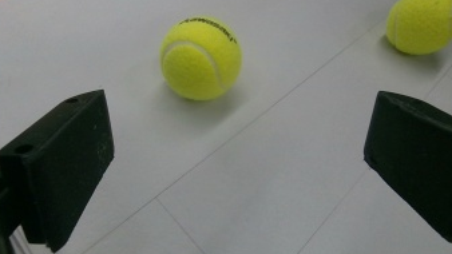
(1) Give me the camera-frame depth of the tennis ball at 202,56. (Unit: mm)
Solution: 206
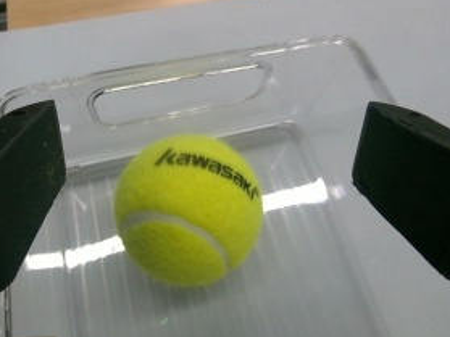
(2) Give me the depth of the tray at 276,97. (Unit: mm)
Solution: 224
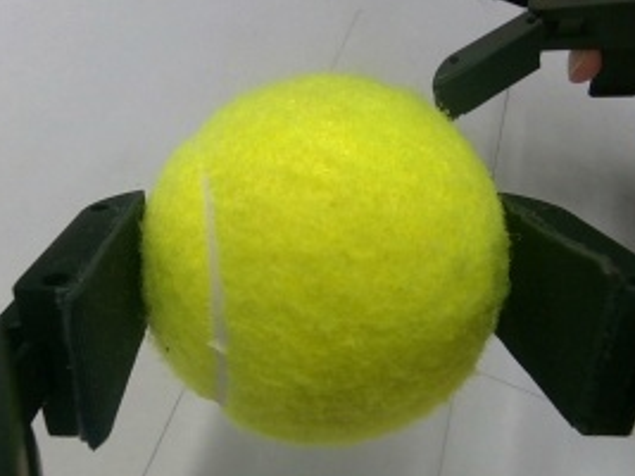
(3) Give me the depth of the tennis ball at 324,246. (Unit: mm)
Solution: 79
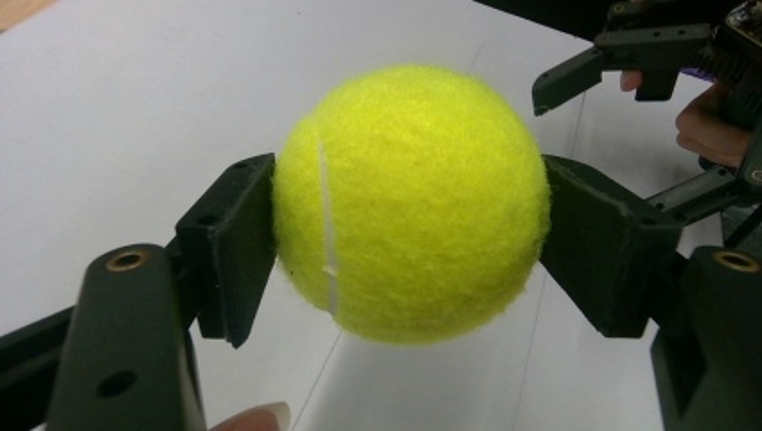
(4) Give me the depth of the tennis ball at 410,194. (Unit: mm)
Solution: 80
